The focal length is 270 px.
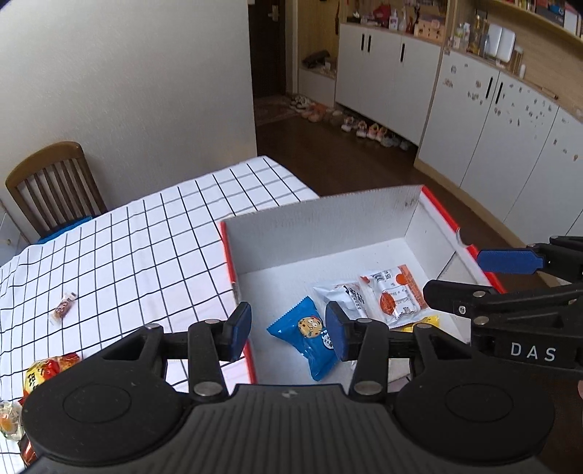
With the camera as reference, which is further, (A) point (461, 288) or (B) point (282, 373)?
(B) point (282, 373)

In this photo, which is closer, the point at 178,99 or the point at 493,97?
the point at 178,99

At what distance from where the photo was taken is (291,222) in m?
0.324

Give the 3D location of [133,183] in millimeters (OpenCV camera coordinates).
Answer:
(-695, -263, 1054)

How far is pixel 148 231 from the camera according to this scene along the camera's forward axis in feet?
1.396

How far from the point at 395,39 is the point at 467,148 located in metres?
0.909

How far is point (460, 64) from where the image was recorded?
112.3cm

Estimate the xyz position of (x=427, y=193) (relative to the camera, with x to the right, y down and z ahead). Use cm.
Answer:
(18.4, -6.5, 32.6)

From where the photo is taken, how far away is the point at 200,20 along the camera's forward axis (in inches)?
29.16

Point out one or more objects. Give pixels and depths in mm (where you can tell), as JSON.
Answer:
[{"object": "checked tablecloth", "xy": [120, 247], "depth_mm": 401}, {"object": "small red candy", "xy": [63, 305], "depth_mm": 310}, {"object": "blue cookie packet", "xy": [304, 335], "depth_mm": 270}, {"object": "white box", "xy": [320, 230], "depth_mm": 348}, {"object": "yellow wrapper", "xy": [429, 319]}]

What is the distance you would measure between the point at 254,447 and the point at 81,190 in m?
1.162

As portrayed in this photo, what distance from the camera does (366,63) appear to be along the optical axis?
5.675ft

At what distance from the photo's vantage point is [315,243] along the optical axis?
14.29 inches

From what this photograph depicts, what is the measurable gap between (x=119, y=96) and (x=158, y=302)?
2.965ft

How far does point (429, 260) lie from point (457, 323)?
10.0cm

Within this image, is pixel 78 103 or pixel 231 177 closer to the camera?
pixel 231 177

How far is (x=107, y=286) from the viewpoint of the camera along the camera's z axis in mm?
351

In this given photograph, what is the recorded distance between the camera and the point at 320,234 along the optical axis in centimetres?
35.5
